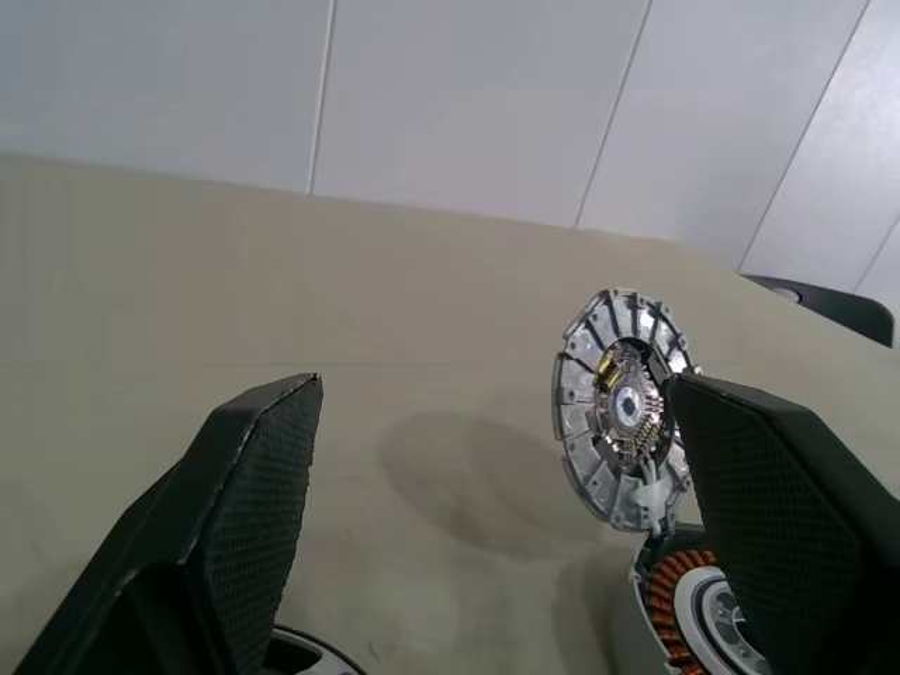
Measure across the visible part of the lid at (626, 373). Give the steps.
Physical size ~ 9.1 cm
Opposite edges: (612, 525), (634, 291)
Size in the image = sqrt((634 - 612)**2 + (525 - 291)**2) = 235 px
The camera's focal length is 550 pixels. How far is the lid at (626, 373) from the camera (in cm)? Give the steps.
Distance = focal length * physical size / size in the image = 550 * 9.1 / 235 = 21.3 cm
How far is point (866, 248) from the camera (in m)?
1.080
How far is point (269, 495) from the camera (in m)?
0.076
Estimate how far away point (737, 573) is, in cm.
8.1
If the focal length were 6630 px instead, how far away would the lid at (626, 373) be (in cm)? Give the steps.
Distance = focal length * physical size / size in the image = 6630 * 9.1 / 235 = 256.7 cm
